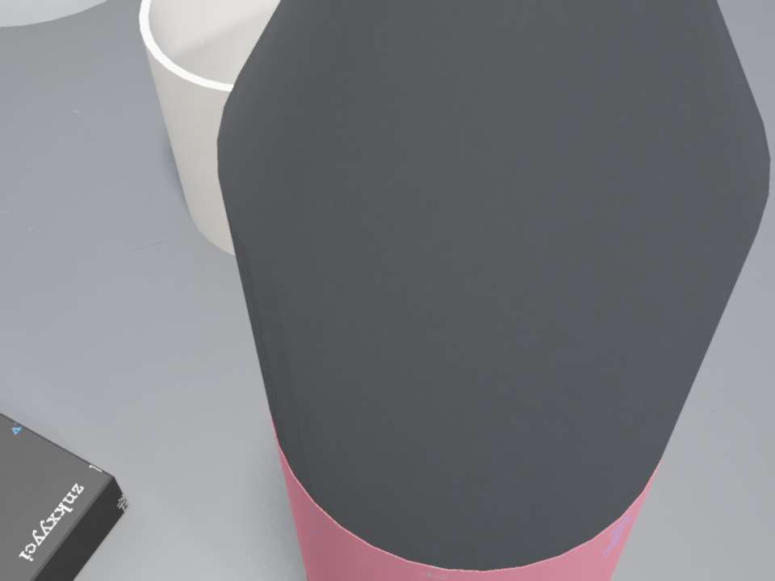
pixel (580, 2) z distance from camera: 12.5 cm
camera depth of pixel (681, 495): 38.5 cm
greater camera distance (pixel (605, 545), pixel (157, 123)): Pixel (157, 123)
Euclidean pixel (580, 2)–pixel (165, 14): 31.5 cm
range pixel (14, 470) to pixel (236, 443): 7.9 cm
distance from pixel (681, 495) to pixel (157, 123): 28.4 cm
estimated depth of pixel (165, 14): 41.2 cm
